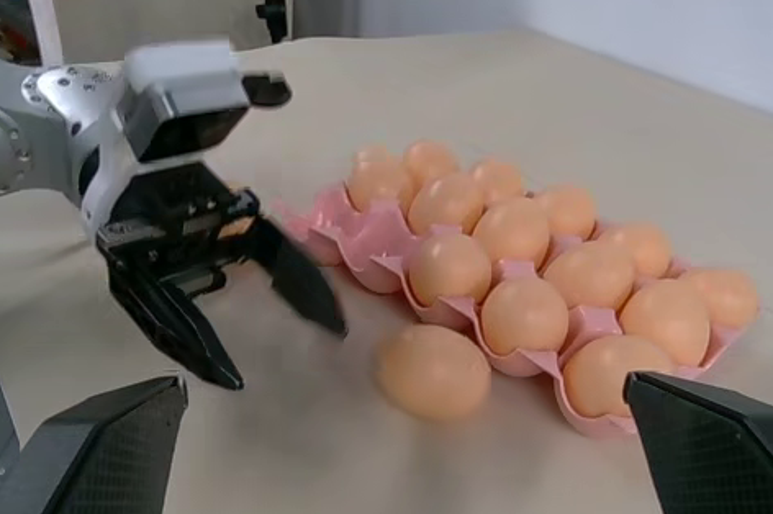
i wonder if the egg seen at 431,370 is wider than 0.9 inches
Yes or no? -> yes
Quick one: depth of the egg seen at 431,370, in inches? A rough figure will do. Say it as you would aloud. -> eleven inches
